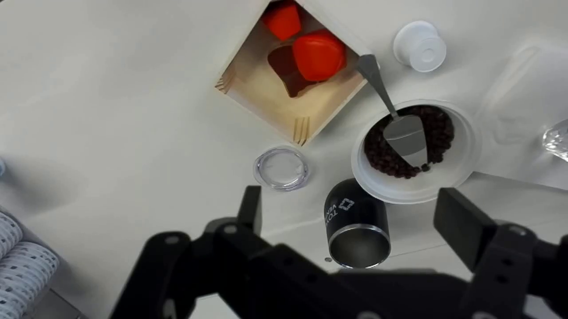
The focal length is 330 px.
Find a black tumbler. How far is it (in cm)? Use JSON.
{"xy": [355, 201], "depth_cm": 43.8}
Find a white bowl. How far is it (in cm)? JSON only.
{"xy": [461, 164], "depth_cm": 42.3}
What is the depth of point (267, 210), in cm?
54.5
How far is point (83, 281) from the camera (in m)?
0.700
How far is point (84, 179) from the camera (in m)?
0.530
